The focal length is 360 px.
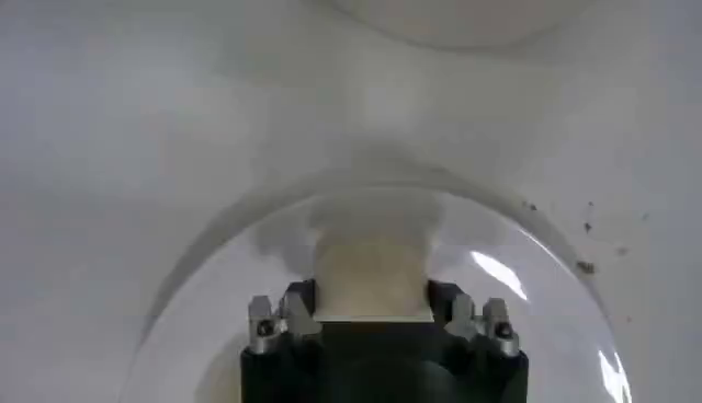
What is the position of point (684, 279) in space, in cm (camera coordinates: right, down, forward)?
(24.9, 5.4, 27.2)

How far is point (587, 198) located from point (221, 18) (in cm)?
29.5

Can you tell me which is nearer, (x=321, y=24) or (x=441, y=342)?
(x=441, y=342)

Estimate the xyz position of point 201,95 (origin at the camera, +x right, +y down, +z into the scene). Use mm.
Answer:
(-105, -77, 245)

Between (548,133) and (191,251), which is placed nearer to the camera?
(191,251)

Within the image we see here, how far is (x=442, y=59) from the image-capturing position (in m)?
0.265

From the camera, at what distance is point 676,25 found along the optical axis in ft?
0.944

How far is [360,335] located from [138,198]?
7.22 inches

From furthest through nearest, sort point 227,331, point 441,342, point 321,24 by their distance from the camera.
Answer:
point 321,24
point 227,331
point 441,342

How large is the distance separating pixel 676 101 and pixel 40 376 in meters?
0.486

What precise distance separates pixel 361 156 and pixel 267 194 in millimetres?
70

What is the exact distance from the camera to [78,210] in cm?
23.0

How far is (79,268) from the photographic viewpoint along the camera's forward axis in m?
0.227

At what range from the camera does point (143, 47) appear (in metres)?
0.244

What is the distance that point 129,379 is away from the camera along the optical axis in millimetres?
208

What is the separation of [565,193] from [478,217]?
0.078 meters

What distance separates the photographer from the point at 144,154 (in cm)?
23.8

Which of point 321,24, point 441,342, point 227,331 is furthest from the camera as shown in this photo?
point 321,24

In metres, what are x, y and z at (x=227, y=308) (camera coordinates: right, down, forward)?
(-0.078, 0.061, 0.221)

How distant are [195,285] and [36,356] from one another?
10.9 cm

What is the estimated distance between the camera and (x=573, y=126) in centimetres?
27.2

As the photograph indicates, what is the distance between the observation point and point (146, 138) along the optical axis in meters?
0.239
